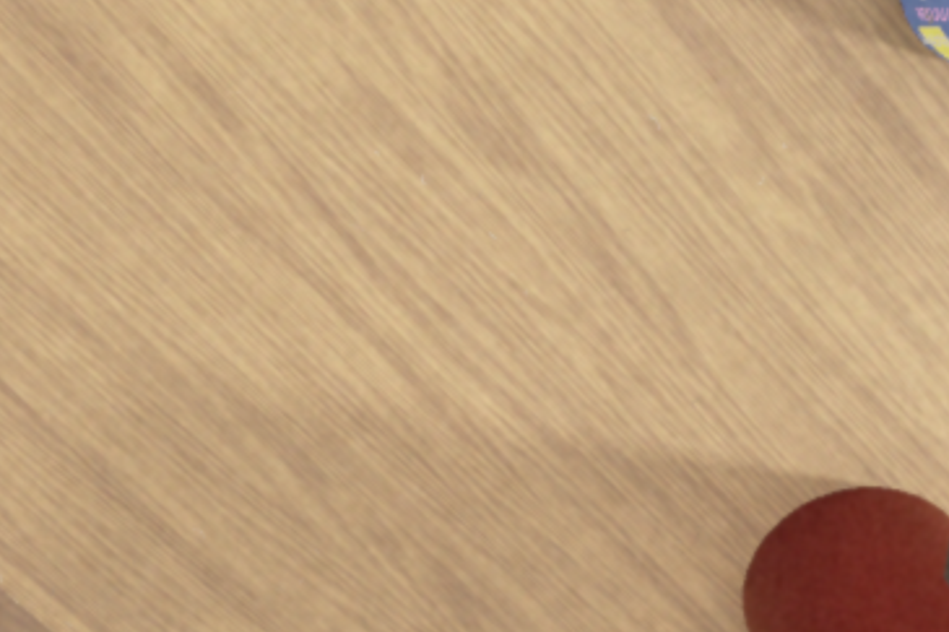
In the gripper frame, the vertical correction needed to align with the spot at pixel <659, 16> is 47 mm up.
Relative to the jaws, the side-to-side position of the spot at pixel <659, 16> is 37 mm right.
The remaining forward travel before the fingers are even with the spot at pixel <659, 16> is 193 mm.
